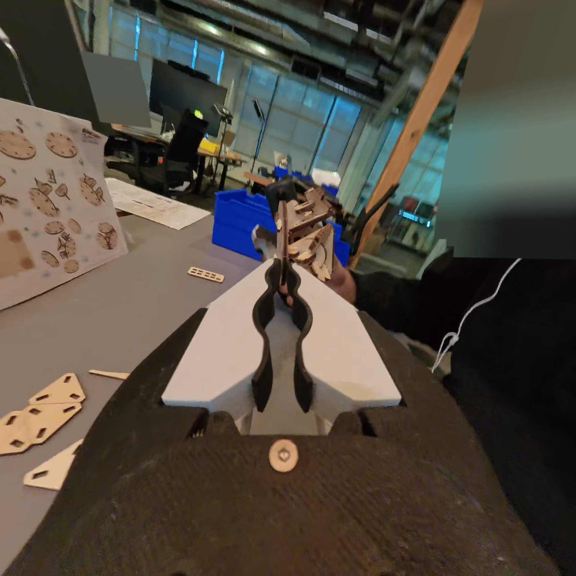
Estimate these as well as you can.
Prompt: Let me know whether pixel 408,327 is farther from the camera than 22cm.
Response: yes

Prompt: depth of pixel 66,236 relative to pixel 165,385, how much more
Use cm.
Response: 20.9cm

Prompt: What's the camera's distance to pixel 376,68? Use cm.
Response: 423.5cm

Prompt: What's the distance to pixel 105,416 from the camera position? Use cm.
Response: 6.1cm

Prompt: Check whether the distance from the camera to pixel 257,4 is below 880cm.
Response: yes

